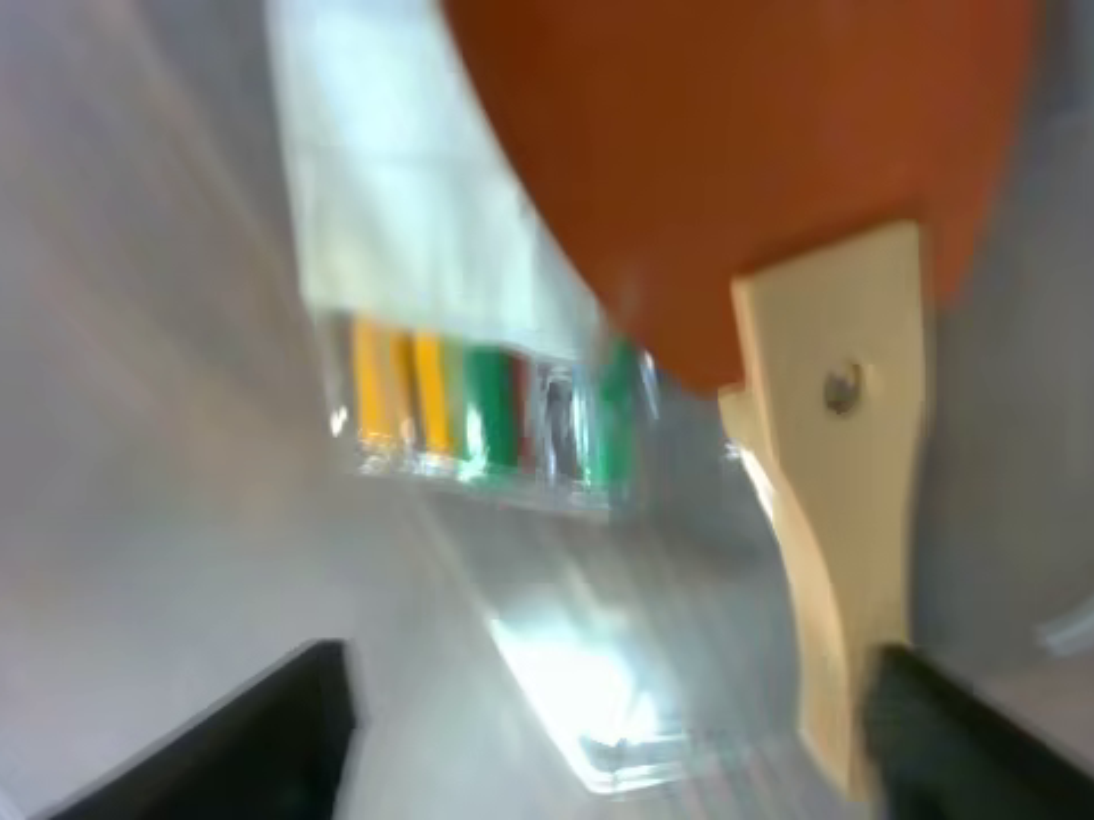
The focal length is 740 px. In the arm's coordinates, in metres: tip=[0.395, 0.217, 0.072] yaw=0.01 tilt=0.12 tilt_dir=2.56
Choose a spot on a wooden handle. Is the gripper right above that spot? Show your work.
Wooden handle: at (823, 417)
Going straight down, the gripper lands at: (638, 433)
Error right in the image ≈ 0.034 m
Error up in the image ≈ 0.018 m
Image right, in the arm's axes = (cos(yaw), sin(yaw)) = (cos(0.01), sin(0.01)) = (1.000, 0.010)
Image up, in the arm's axes = (-sin(yaw), cos(yaw)) = (-0.010, 1.000)
Move = error right * image right + error up * image up = 0.034 * (1.000, 0.010) + 0.018 * (-0.010, 1.000) = (0.034, 0.018) m
Goal = tip + move = (0.395, 0.217) + (0.034, 0.018) = (0.429, 0.235) m
Distance to move = sqrt(0.034^2 + 0.018^2) = 0.038 m
Lined up (within 0.02 m)? 0.038 >= 0.02, so no
